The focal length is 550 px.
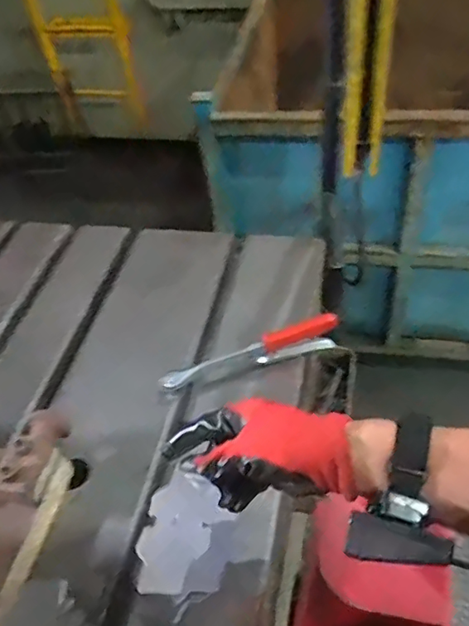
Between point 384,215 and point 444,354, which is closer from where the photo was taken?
point 384,215

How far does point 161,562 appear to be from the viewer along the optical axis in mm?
395

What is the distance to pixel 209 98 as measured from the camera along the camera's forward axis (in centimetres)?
193.6

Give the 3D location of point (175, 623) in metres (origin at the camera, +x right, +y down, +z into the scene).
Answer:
(-0.053, 0.278, 0.471)

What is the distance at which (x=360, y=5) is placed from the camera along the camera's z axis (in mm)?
781

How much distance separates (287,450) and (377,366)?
190.9cm

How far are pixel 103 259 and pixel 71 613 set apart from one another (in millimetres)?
578

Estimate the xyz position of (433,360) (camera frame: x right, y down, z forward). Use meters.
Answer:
(0.802, 0.191, 2.159)

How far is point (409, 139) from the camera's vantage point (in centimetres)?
163.1

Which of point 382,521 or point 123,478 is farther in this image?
point 123,478

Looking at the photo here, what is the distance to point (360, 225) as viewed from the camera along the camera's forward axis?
1.85m

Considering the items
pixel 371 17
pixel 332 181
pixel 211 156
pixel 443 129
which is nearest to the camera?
pixel 371 17

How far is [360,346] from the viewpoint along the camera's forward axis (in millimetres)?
2176

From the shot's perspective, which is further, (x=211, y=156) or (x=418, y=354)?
(x=418, y=354)

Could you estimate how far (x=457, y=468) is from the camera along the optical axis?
1.218ft

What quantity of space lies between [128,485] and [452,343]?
1.79 meters

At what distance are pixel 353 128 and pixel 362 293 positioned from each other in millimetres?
1150

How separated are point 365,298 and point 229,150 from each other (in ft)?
2.37

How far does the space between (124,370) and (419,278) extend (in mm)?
1458

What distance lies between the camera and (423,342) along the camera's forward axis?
2111 millimetres

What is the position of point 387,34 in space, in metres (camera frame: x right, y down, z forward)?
(0.217, -0.391, 0.793)

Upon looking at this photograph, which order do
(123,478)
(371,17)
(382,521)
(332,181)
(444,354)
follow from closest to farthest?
(382,521) → (123,478) → (371,17) → (332,181) → (444,354)

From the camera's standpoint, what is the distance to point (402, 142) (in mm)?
1635
